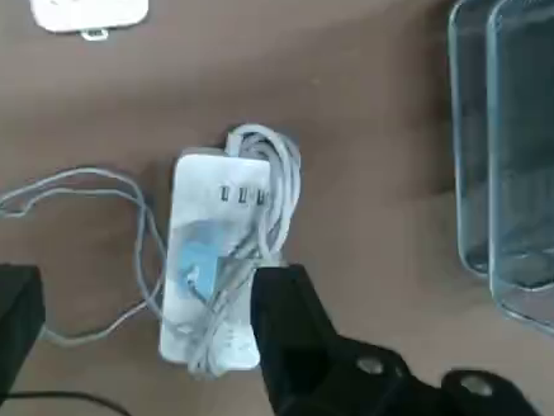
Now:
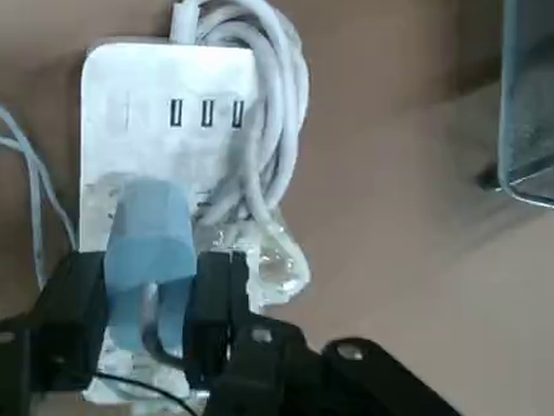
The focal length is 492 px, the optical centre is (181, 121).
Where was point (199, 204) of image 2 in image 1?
[234, 246]
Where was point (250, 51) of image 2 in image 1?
[268, 162]
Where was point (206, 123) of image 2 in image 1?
[241, 200]
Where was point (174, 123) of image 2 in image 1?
[223, 199]
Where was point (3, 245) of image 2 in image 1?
[123, 256]
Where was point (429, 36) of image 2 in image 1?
[410, 152]
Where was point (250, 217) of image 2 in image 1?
[261, 257]
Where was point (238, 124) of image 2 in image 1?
[260, 203]
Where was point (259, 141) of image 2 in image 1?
[268, 215]
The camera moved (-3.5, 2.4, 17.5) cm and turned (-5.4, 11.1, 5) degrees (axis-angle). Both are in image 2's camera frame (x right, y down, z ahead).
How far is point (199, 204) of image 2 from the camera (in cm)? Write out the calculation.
Match in image 1: (234, 246)
Lens distortion: small
Without the rotation = (234, 246) rotated by (5.4, -11.1, -5) degrees = (147, 196)
Shift in x = 147 - 199 = -52 px
Pixels from centre = 147 - 181 = -34 px
Depth = (focal length * move right - pixels from centre * move ahead) / shift = (492 * (-3.5) - (-34) * 17.5) / (-52) = (-1722 - (-595)) / (-52) = -1127 / (-52) = 21.7 cm
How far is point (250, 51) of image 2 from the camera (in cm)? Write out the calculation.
Match in image 1: (268, 162)
Lens distortion: small
Without the rotation = (268, 162) rotated by (5.4, -11.1, -5) degrees = (173, 112)
Shift in x = 173 - 250 = -77 px
Pixels from centre = 173 - 181 = -8 px
Depth = (focal length * move right - pixels from centre * move ahead) / shift = (492 * (-3.5) - (-8) * 17.5) / (-77) = (-1722 - (-140)) / (-77) = -1582 / (-77) = 20.5 cm
